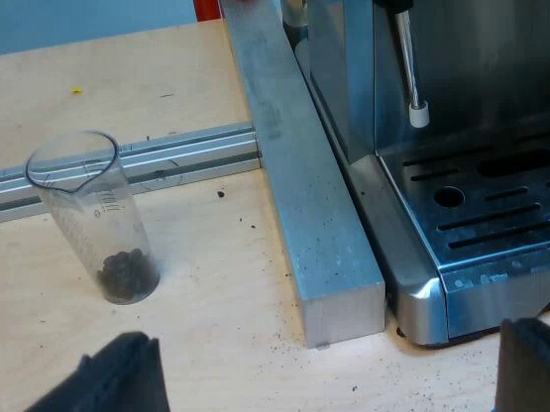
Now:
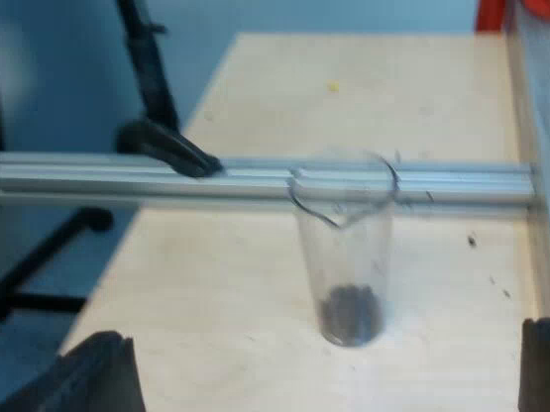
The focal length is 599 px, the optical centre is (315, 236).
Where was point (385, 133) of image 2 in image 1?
[133, 121]
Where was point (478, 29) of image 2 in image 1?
[199, 18]
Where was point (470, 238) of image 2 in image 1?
[219, 192]
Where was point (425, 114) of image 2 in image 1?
[165, 98]
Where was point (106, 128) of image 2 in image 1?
out of view
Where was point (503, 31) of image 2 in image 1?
[221, 16]
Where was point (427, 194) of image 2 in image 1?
[172, 163]
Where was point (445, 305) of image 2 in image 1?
[207, 248]
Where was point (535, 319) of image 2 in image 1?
[276, 238]
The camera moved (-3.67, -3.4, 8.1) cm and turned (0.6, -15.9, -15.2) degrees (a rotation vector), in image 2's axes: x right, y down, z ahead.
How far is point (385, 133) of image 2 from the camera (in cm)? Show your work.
In image 1: (133, 121)
Lens distortion: small
Without the rotation = (133, 121) rotated by (-0.6, 15.9, 15.2) degrees = (337, 111)
Disparity in x = 337 - 385 = -48 px
Pixels from centre = 337 - 315 = 22 px
Depth = (focal length * move right - pixels from centre * move ahead) / disparity = (599 * (-3.67) - 22 * 8.1) / (-48) = (-2198.33 - 178.2) / (-48) = -2376.53 / (-48) = 49.5 cm
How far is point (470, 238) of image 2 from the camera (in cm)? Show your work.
In image 1: (219, 192)
Lens distortion: small
Without the rotation = (219, 192) rotated by (-0.6, 15.9, 15.2) degrees = (398, 197)
Disparity in x = 398 - 470 = -72 px
Pixels from centre = 398 - 315 = 83 px
Depth = (focal length * move right - pixels from centre * move ahead) / disparity = (599 * (-3.67) - 83 * 8.1) / (-72) = (-2198.33 - 672.3) / (-72) = -2870.63 / (-72) = 39.9 cm
